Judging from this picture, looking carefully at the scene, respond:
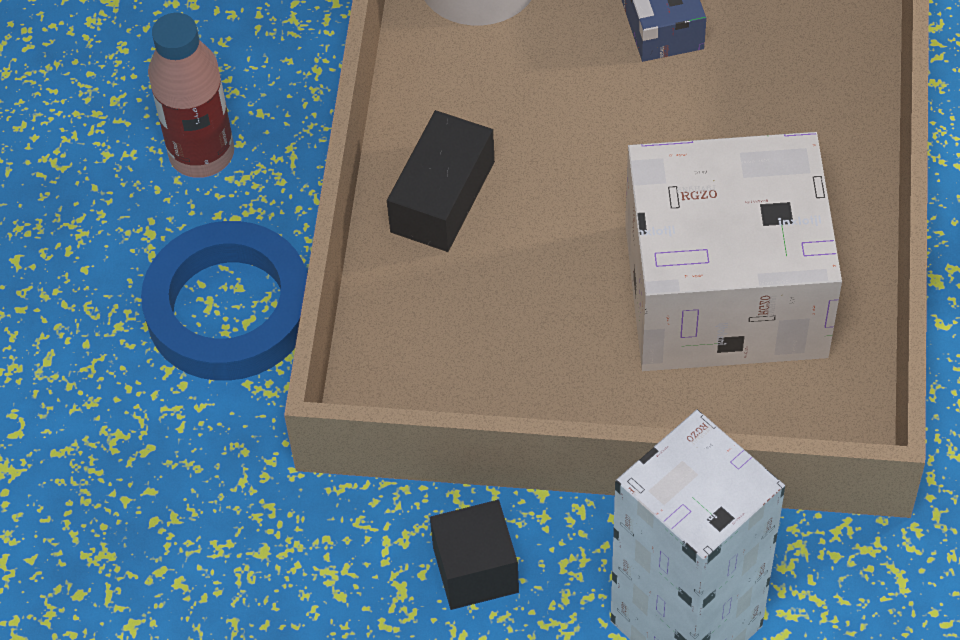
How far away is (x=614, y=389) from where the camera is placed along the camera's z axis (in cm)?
161.0

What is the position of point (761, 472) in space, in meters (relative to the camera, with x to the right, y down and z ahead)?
(0.158, 0.086, 1.362)

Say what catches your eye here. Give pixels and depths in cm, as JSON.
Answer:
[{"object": "bottle", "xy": [189, 98], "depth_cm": 163.6}]

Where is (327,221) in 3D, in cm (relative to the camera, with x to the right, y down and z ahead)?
(-10.1, -6.5, 160.1)

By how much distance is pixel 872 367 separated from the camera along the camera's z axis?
1.613m

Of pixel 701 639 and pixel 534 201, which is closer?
pixel 701 639

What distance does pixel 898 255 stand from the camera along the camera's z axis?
5.433 feet

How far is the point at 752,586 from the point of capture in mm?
1444

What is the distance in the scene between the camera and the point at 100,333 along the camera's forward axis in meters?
1.650

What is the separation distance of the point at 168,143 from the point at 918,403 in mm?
552

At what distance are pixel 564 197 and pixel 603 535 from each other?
0.860ft

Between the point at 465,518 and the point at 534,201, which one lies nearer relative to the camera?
the point at 465,518

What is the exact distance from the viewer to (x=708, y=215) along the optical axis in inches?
61.58

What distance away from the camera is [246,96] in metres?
1.751

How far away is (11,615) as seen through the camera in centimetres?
154.2

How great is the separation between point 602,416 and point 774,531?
0.739ft

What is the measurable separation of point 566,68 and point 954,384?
367 millimetres

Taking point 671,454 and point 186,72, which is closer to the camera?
point 671,454
